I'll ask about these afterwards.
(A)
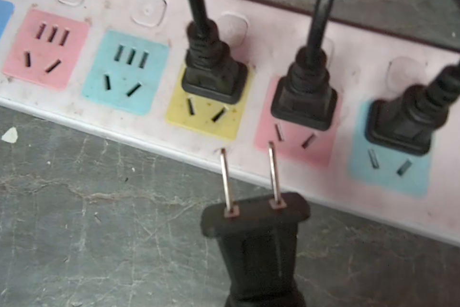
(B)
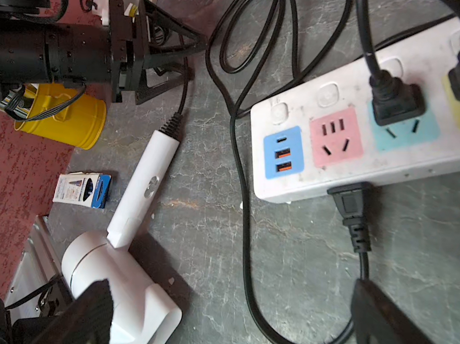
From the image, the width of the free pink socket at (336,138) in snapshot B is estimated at 0.03 m.
